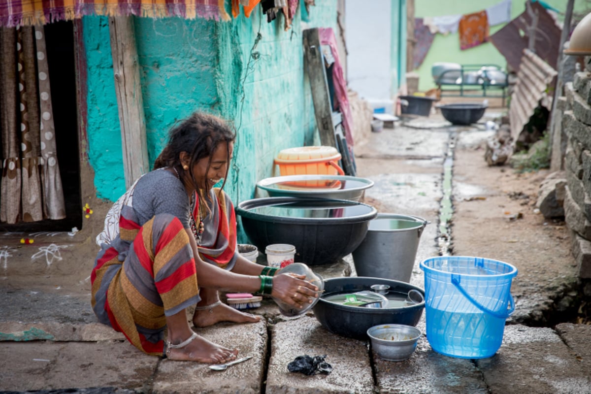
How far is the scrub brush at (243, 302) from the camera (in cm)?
358.0
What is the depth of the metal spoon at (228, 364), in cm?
287.1
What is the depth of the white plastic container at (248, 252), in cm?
385.0
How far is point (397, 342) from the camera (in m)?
3.02
